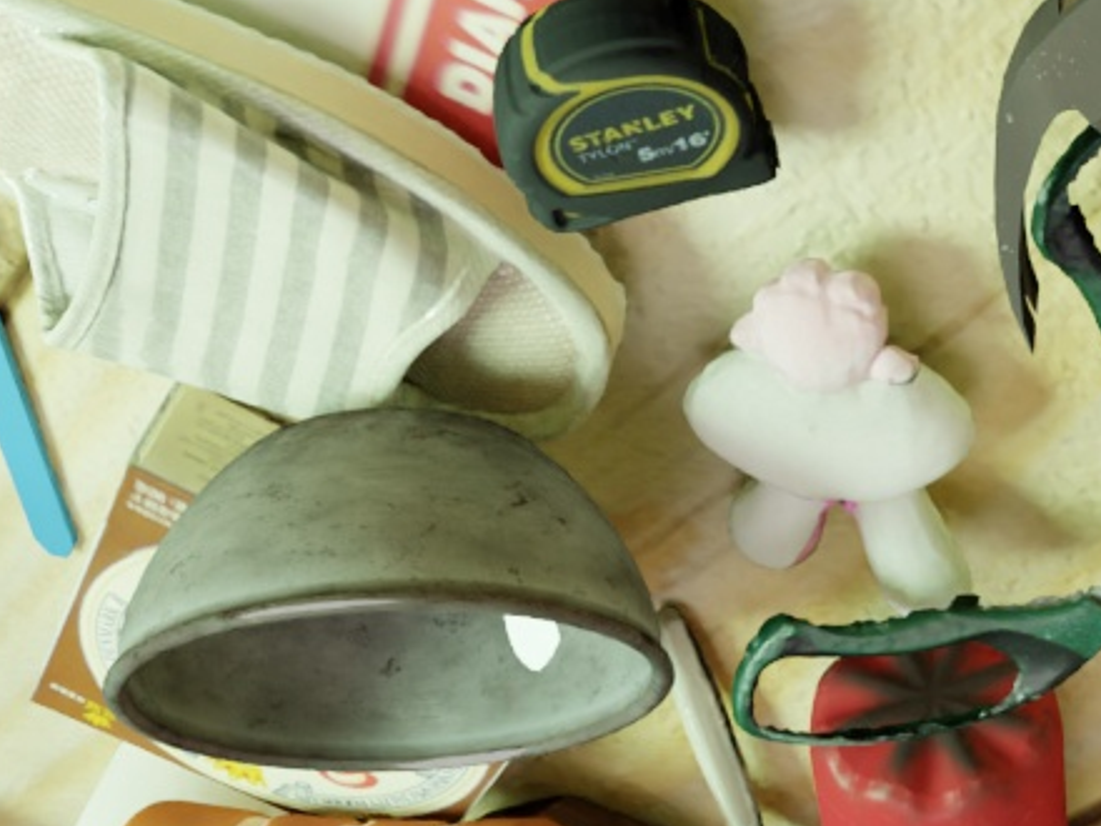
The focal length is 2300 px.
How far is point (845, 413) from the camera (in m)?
0.59
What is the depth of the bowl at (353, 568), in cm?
60.8
